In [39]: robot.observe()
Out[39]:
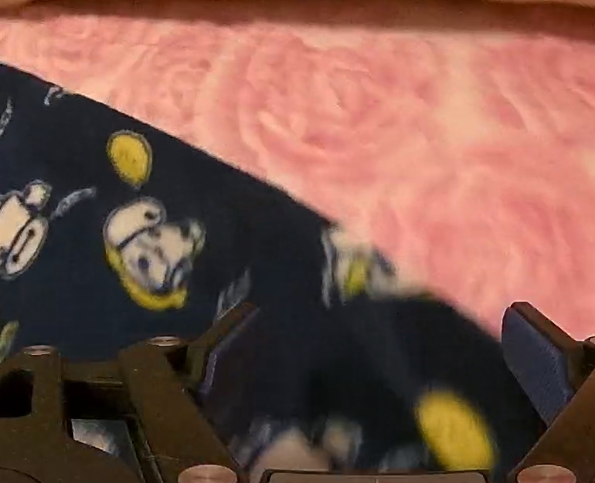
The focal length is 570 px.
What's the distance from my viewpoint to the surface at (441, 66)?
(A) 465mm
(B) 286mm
(B)
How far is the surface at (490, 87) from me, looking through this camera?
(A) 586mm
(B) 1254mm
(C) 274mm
(C)
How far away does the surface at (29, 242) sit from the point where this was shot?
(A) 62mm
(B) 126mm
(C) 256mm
(C)
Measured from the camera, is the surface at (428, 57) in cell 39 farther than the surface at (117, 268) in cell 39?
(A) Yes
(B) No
(A)
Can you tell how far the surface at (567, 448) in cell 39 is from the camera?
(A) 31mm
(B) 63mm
(B)
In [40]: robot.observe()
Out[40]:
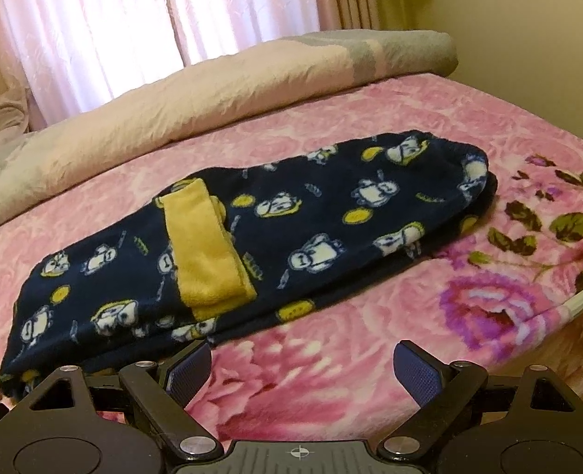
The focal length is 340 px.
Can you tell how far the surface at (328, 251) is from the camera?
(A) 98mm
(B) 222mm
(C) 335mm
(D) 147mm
(C)
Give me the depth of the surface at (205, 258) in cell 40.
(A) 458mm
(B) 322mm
(B)
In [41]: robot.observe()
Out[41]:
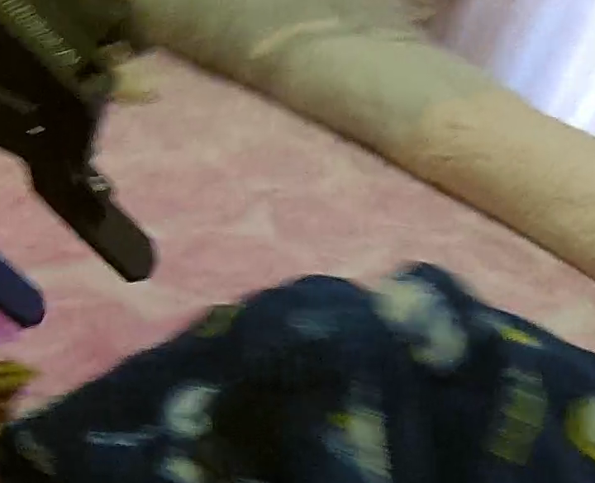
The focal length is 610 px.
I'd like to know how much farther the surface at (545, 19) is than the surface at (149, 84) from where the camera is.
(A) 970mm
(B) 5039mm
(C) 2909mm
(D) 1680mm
(A)
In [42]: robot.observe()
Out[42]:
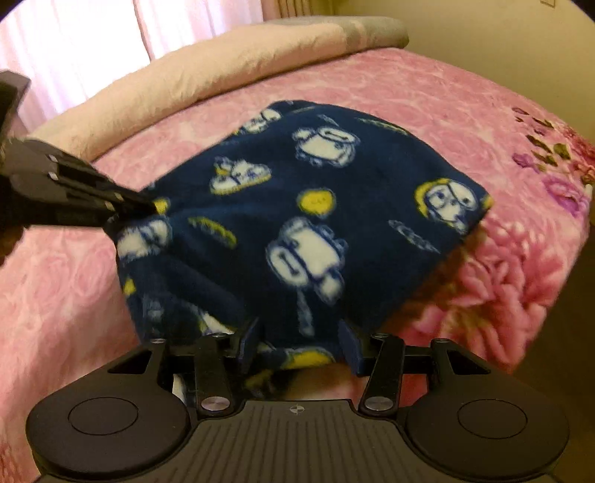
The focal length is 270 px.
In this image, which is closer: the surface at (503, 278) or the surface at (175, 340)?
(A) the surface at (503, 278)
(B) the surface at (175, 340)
(B)
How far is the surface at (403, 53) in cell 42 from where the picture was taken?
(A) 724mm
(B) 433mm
(A)
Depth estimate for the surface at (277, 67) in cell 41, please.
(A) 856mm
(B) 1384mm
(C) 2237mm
(A)
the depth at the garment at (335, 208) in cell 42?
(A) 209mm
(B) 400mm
(A)
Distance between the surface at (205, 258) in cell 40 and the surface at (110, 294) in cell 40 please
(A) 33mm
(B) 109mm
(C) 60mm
(B)
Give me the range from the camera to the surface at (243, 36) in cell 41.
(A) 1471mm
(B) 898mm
(B)
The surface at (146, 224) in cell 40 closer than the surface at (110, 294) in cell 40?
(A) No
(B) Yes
(A)
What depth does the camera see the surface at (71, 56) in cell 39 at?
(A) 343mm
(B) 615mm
(A)
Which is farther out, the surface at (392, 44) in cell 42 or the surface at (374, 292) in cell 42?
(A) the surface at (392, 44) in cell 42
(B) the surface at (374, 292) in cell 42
(A)
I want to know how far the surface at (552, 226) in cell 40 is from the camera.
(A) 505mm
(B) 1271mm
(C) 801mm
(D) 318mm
(D)
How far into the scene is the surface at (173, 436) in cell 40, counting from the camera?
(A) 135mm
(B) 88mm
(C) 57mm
(C)
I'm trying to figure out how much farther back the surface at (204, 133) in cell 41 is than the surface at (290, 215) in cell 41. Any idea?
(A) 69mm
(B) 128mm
(B)
